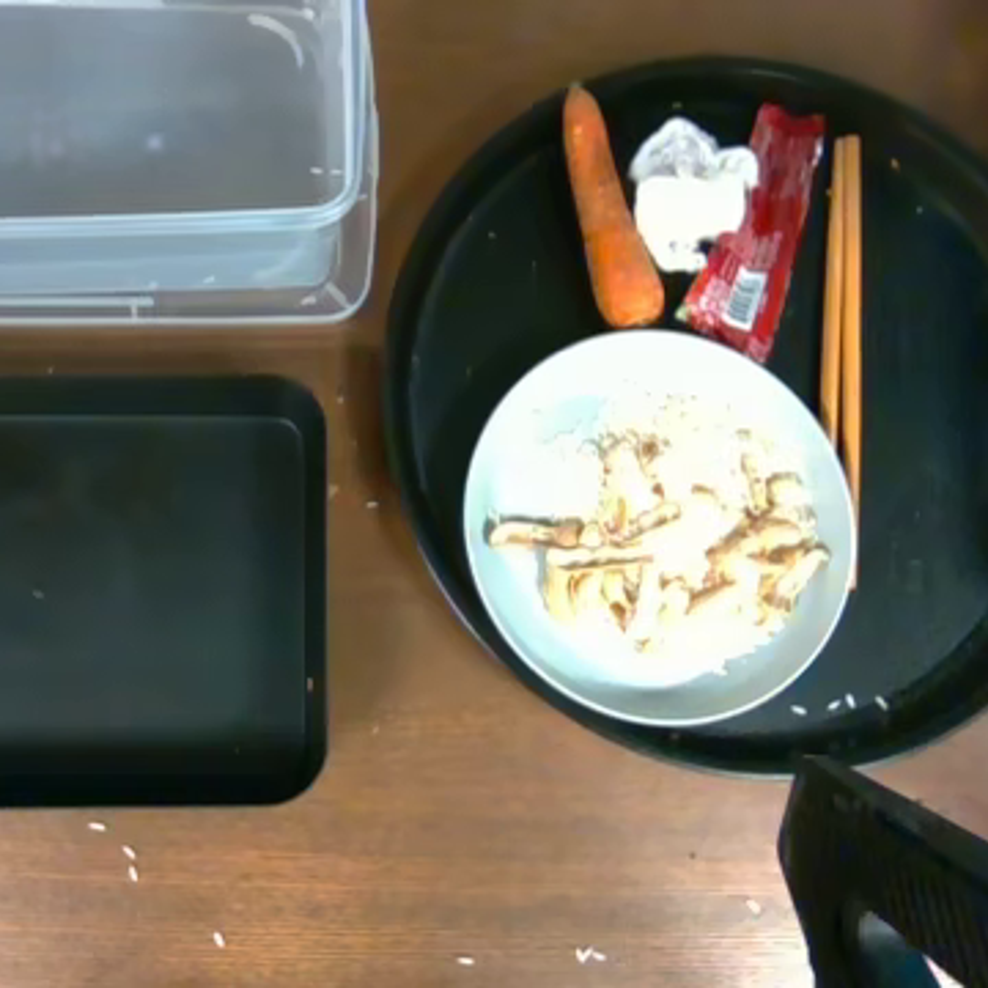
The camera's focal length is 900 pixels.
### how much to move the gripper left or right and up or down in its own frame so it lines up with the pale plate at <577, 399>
Right: 10cm; down: 8cm.

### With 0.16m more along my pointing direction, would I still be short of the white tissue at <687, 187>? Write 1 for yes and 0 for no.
1

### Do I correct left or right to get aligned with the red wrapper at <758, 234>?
Right.

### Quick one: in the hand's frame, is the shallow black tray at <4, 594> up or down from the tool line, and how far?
Down: 15cm.

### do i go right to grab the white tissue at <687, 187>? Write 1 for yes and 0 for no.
1

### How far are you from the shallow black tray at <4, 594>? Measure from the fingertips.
36cm.

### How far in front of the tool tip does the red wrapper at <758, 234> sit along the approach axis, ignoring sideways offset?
39cm.

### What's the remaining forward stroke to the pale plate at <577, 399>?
34cm.

